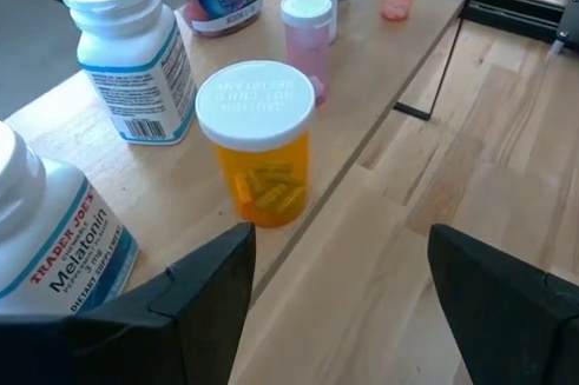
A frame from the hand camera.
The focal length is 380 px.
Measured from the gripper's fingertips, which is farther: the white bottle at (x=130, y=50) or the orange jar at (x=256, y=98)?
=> the white bottle
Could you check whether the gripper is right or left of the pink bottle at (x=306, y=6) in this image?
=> right
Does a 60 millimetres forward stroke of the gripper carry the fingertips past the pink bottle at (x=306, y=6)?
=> no
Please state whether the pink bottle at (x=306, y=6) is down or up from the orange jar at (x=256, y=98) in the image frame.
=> up
